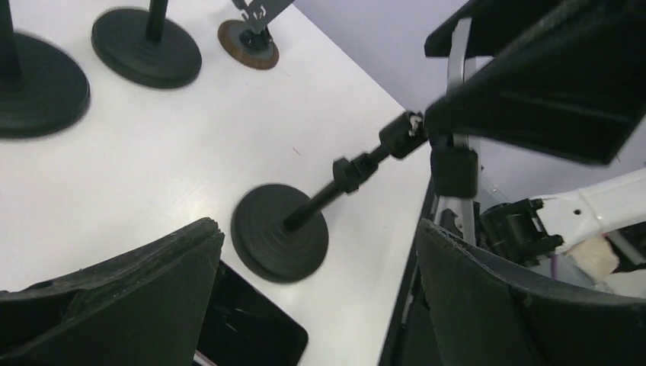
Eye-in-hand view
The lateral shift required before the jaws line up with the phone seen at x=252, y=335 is 61mm left.
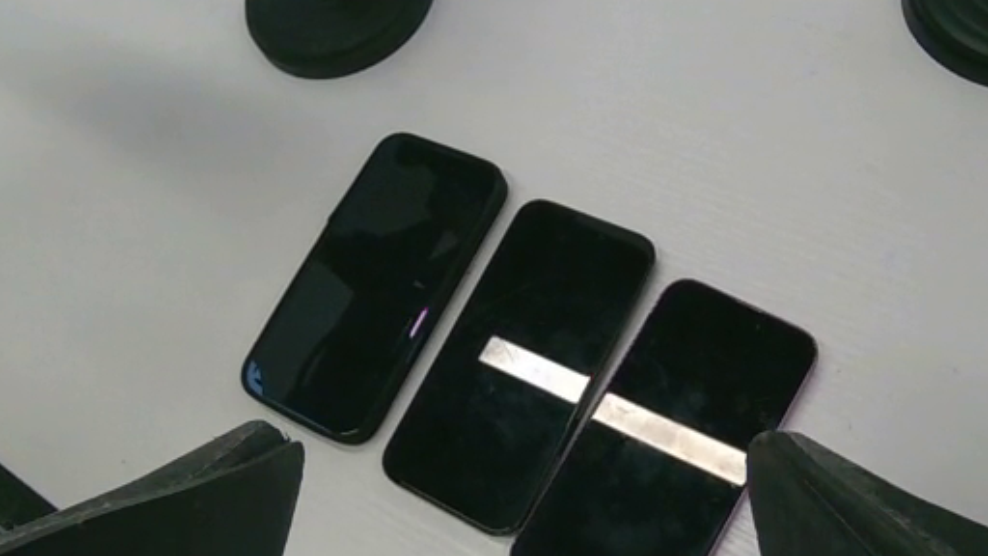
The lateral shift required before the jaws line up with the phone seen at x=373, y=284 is 74mm left.
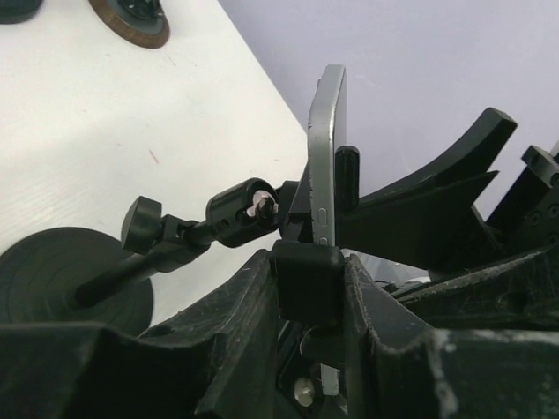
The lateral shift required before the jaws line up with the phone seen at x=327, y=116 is 6mm right.
